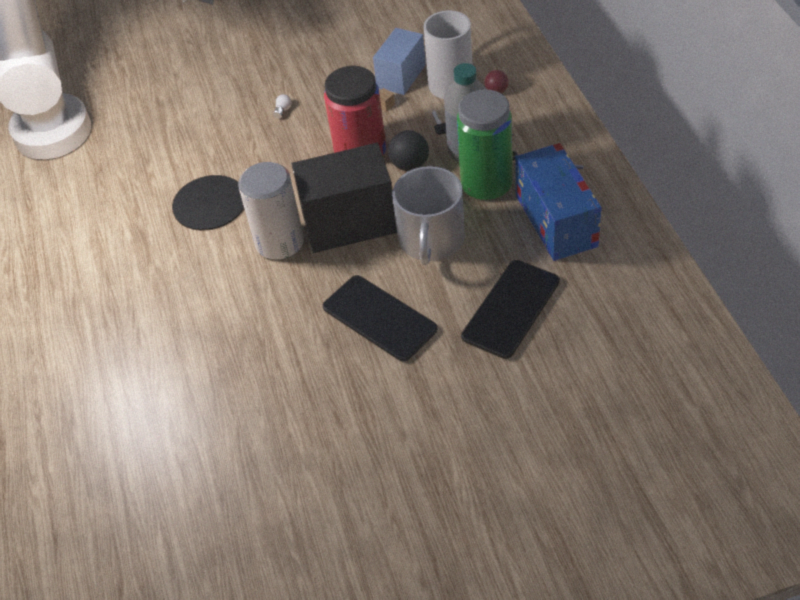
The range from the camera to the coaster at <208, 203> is 1.55 m.
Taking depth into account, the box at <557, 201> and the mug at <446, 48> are 0.32 m apart.
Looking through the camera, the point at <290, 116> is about 1.66 m away.
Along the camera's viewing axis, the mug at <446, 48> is 1.58 m out.
